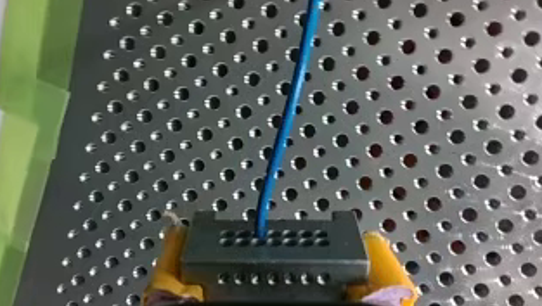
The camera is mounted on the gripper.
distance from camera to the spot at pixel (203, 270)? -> about 12.1 centimetres
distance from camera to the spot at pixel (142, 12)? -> about 31.6 centimetres
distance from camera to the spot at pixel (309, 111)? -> about 30.6 centimetres
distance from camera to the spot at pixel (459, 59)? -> about 28.8 centimetres
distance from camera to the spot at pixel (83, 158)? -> about 33.5 centimetres
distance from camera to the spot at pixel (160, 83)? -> about 32.0 centimetres
